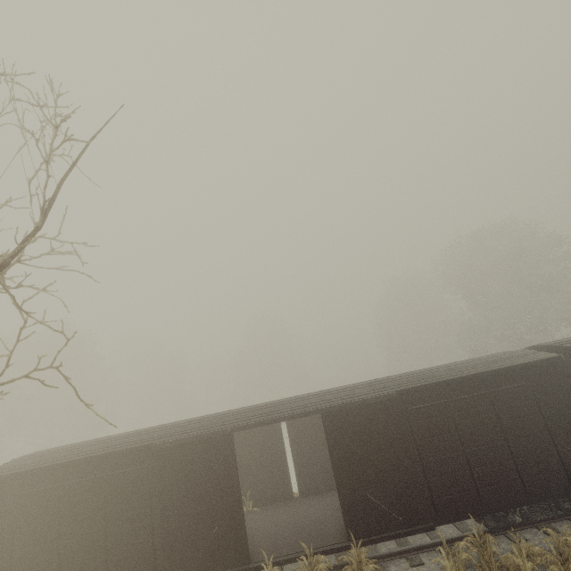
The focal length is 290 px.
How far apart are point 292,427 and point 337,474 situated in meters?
3.70

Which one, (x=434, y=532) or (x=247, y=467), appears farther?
(x=247, y=467)

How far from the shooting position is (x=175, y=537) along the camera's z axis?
8047mm

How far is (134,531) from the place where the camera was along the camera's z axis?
8.13m

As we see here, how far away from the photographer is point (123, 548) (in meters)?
8.03

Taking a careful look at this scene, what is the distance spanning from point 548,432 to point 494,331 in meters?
26.3

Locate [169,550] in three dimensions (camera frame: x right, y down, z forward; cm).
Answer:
(-322, 741, 797)

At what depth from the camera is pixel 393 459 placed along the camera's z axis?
8.44 meters

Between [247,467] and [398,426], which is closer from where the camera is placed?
[398,426]

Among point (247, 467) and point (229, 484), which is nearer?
point (229, 484)

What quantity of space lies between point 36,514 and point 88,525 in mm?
1620

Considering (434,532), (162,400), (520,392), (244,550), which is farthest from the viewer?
(162,400)

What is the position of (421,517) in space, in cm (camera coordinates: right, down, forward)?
(383, 654, 803)

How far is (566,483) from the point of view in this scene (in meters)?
8.20

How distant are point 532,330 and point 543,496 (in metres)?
26.5

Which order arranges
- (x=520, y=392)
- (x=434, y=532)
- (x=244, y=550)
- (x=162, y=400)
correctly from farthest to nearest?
(x=162, y=400)
(x=434, y=532)
(x=520, y=392)
(x=244, y=550)

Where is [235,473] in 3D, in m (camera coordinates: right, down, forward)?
(-1.46, 5.55, 8.44)

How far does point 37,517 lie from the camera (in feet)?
27.2

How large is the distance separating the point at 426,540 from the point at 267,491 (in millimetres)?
5662

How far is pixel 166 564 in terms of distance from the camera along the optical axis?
7.89 metres

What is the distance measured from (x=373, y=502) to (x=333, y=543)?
5.14 ft

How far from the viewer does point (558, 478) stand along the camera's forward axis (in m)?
8.23
